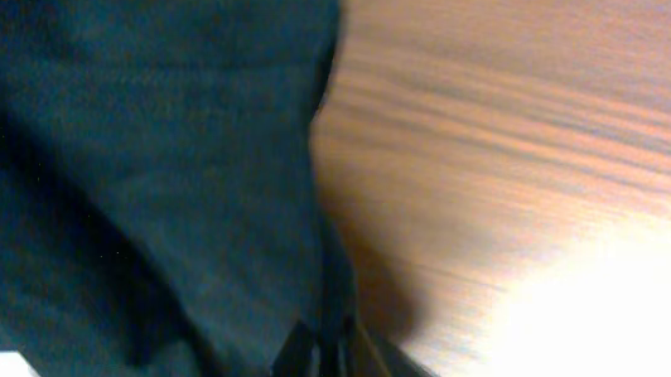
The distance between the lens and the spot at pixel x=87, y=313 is 22.6 centimetres.
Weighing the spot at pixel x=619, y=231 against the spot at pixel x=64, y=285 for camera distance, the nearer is the spot at pixel x=619, y=231.
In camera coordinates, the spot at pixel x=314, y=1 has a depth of 21.4 centimetres.
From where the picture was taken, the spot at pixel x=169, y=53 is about 22.6 centimetres away.
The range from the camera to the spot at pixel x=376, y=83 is 21.3 centimetres.
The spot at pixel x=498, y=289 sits 20.8 centimetres from the camera.
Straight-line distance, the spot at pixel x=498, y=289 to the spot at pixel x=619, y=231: 6.2 centimetres.
